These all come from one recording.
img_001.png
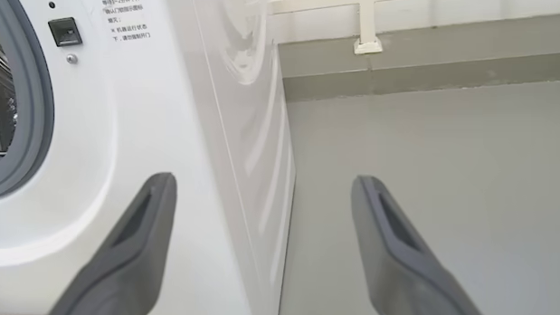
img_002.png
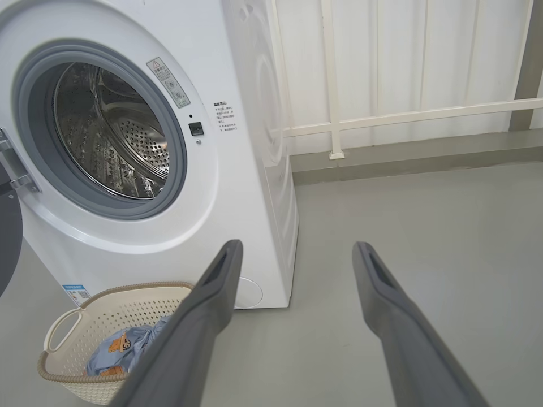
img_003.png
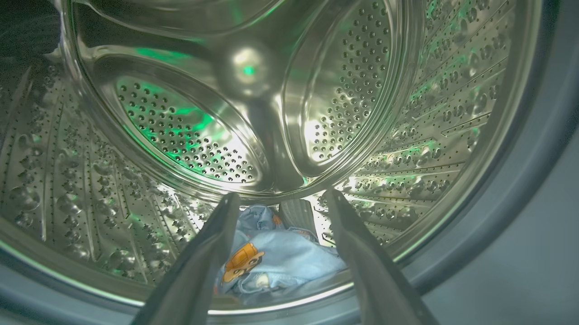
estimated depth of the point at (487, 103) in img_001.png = 99 cm
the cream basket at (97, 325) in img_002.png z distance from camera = 66 cm
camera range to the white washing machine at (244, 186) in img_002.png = 51 cm
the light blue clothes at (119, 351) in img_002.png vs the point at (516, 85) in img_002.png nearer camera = the light blue clothes at (119, 351) in img_002.png
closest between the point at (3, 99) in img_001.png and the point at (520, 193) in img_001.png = the point at (3, 99) in img_001.png
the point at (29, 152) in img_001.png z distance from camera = 41 cm
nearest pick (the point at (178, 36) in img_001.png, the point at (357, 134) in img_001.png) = the point at (178, 36) in img_001.png
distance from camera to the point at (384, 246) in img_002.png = 79 cm
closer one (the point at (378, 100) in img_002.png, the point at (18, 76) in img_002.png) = the point at (18, 76) in img_002.png
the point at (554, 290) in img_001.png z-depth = 61 cm
